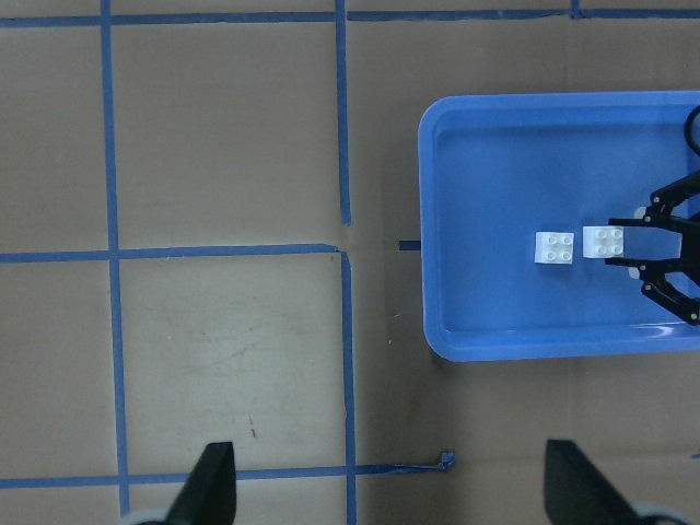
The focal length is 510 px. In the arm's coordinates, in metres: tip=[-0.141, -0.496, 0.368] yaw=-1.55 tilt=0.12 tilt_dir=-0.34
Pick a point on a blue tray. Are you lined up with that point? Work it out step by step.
Blue tray: pixel (516, 166)
Where the gripper would land: (352, 319)
Error right in the image ≈ 0.176 m
Error up in the image ≈ 0.156 m
Image right, in the arm's axes = (cos(yaw), sin(yaw)) = (cos(-1.55), sin(-1.55)) = (0.021, -1.000)
Image up, in the arm's axes = (-sin(yaw), cos(yaw)) = (1.000, 0.021)
Move = error right × image right + error up × image up = 0.176 × (0.021, -1.000) + 0.156 × (1.000, 0.021) = (0.160, -0.173) m
Target = tip + move = (-0.141, -0.496) + (0.160, -0.173) = (0.019, -0.669) m
Distance to move = √(0.160² + (-0.173)²) = 0.236 m
Lined up (within 0.02 m)? 0.236 ≥ 0.02, so no
